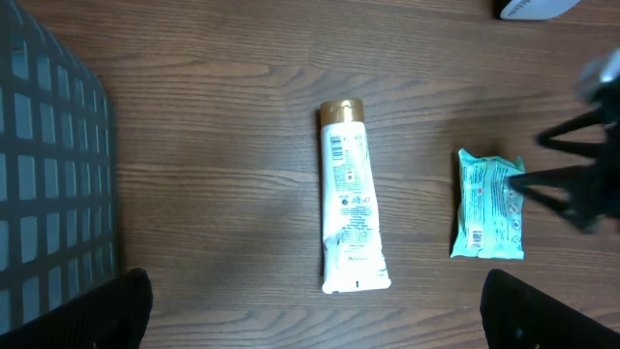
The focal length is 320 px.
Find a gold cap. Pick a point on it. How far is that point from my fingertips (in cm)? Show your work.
Where the fingertips would meet: at (307, 286), depth ≈ 9.5 cm
Gold cap: at (343, 111), depth ≈ 33.1 cm
Ahead = object depth − fingertip depth = 33.1 − 9.5 = 23.6 cm
Right of the fingertips ≈ 3.5 cm
Down from the fingertips ≈ -10.1 cm
Straight-line distance = √(ahead² + right² + down²) = √(23.6² + 3.5² + (-10.1)²) = 25.9 cm
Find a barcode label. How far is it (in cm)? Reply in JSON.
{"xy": [336, 142], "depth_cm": 33.0}
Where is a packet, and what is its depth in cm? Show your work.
Position in the image: (491, 203)
Edges: (487, 257), (490, 157)
Size in pixels = √((490 − 487)² + (257 − 157)²) = 100 px
Actual size ≈ 12.0 cm
Depth = focal length × actual size / size in pixels = 320 × 12.0 / 100 = 38.4 cm
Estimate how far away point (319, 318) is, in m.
0.365
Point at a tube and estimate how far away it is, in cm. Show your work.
Position in the image: (356, 269)
Edges: (339, 99), (356, 290)
Size in pixels = √((356 − 339)² + (290 − 99)²) = 192 px
Actual size ≈ 20.7 cm
Depth = focal length × actual size / size in pixels = 320 × 20.7 / 192 = 34.5 cm
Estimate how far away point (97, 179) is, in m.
0.272
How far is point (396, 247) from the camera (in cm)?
37.9
